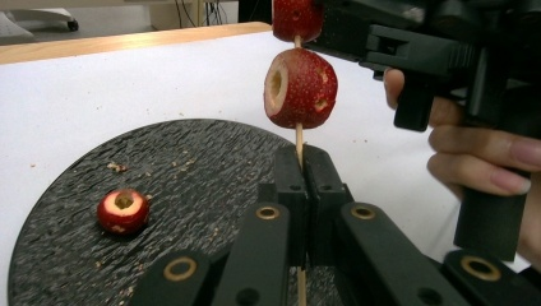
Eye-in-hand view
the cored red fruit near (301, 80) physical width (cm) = 2.5
